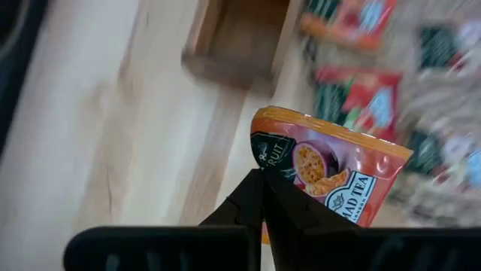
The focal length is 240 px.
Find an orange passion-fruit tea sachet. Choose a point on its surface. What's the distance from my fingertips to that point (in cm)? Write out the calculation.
Where the fingertips would meet: at (264, 180), depth ≈ 11.0 cm
Orange passion-fruit tea sachet: at (341, 164), depth ≈ 10.7 cm
Ahead = object depth - fingertip depth = 10.7 - 11.0 = -0.3 cm
Right of the fingertips ≈ 3.4 cm
Down from the fingertips ≈ -0.7 cm
Total distance = sqrt(ahead^2 + right^2 + down^2) = sqrt((-0.3)^2 + 3.4^2 + (-0.7)^2) = 3.5 cm
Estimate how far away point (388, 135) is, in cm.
21.5
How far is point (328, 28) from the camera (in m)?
0.222
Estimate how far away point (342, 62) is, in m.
0.225
